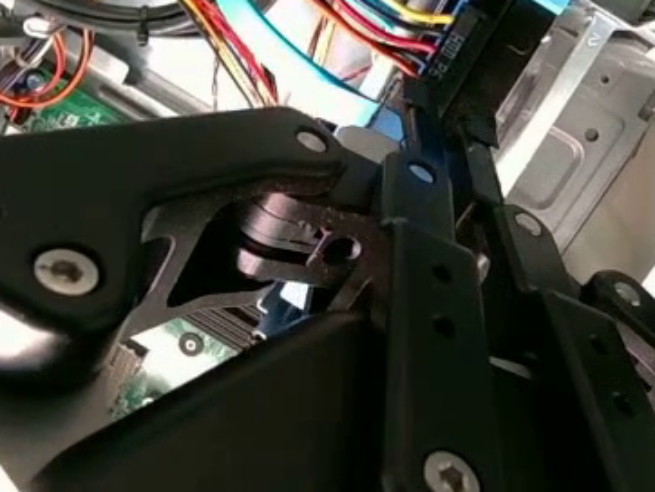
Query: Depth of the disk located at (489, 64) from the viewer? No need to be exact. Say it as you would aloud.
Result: Six inches
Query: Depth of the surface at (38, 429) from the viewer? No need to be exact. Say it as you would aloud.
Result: Three inches
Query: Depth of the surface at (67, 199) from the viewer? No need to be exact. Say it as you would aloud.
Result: Three inches
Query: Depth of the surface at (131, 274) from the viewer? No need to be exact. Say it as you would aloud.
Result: Three inches
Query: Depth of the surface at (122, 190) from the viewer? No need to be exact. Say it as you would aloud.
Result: Three inches
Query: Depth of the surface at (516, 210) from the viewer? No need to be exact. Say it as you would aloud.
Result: Five inches
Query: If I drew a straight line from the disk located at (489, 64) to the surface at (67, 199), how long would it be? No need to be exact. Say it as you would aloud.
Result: Four inches
